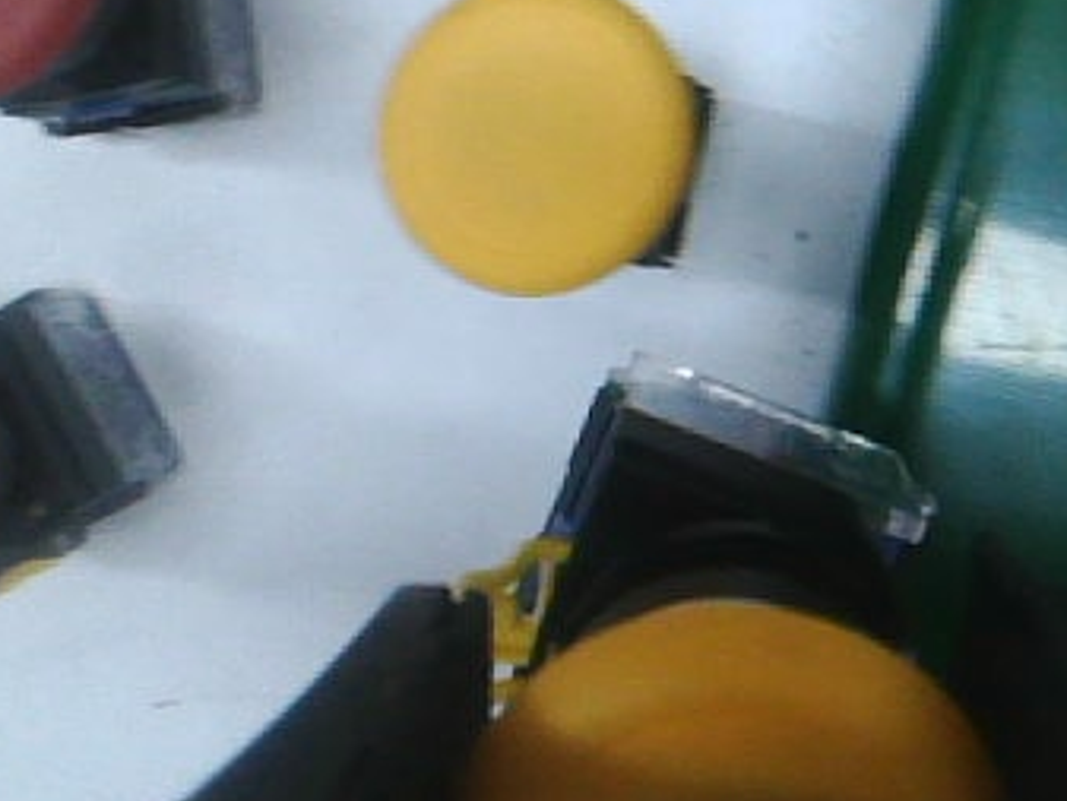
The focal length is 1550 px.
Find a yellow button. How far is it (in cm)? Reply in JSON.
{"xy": [539, 118], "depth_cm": 18.6}
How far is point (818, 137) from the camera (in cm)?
25.8
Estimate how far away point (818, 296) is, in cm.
26.0
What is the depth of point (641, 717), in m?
0.103
